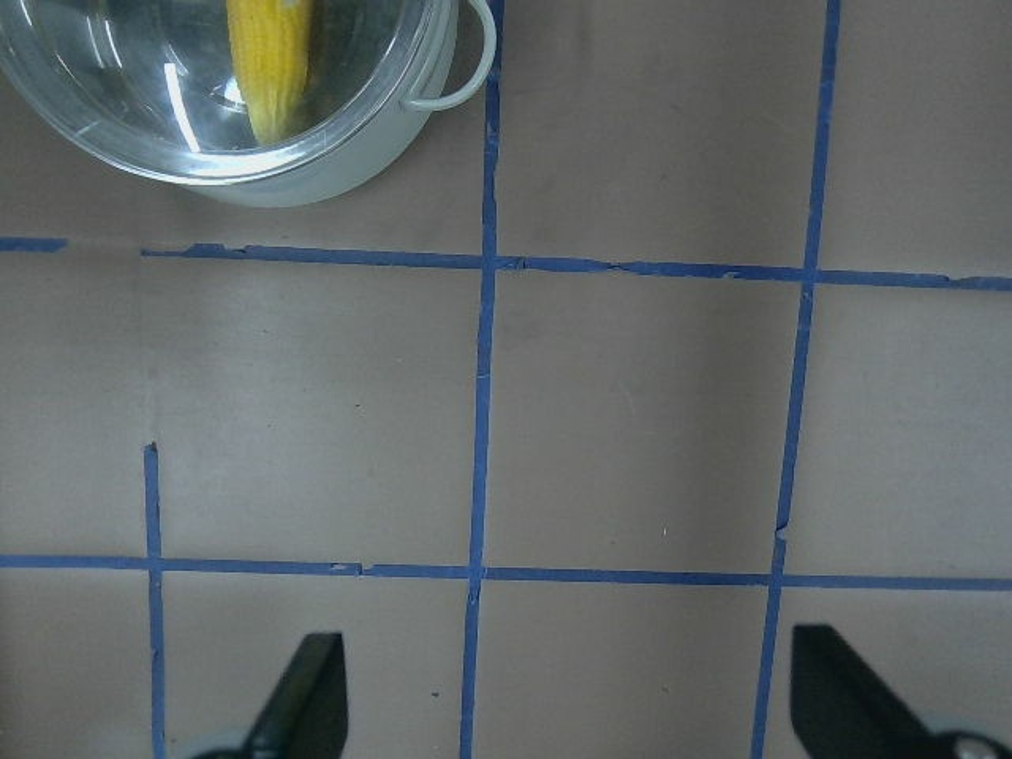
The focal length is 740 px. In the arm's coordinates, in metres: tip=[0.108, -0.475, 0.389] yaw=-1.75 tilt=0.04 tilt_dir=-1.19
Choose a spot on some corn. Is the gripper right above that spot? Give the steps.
Corn: at (269, 30)
Where the gripper would land: (511, 409)
Gap right in the image ≈ -0.135 m
Gap up in the image ≈ 0.236 m
Image right, in the arm's axes = (cos(yaw), sin(yaw)) = (cos(-1.75), sin(-1.75)) = (-0.178, -0.984)
Image up, in the arm's axes = (-sin(yaw), cos(yaw)) = (0.984, -0.178)
Move = gap right · image right + gap up · image up = -0.135 · (-0.178, -0.984) + 0.236 · (0.984, -0.178) = (0.256, 0.091) m
Goal = tip + move = (0.108, -0.475) + (0.256, 0.091) = (0.364, -0.384) m
Distance to move = √(0.256² + 0.091²) = 0.272 m
Lined up (within 0.02 m)? 0.272 ≥ 0.02, so no
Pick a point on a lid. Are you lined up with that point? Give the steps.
Lid: at (132, 78)
Where the gripper would land: (511, 409)
Gap right in the image ≈ -0.226 m
Gap up in the image ≈ 0.218 m
Image right, in the arm's axes = (cos(yaw), sin(yaw)) = (cos(-1.75), sin(-1.75)) = (-0.178, -0.984)
Image up, in the arm's axes = (-sin(yaw), cos(yaw)) = (0.984, -0.178)
Move = gap right · image right + gap up · image up = -0.226 · (-0.178, -0.984) + 0.218 · (0.984, -0.178) = (0.255, 0.184) m
Goal = tip + move = (0.108, -0.475) + (0.255, 0.184) = (0.363, -0.291) m
Distance to move = √(0.255² + 0.184²) = 0.314 m
Lined up (within 0.02 m)? 0.314 ≥ 0.02, so no
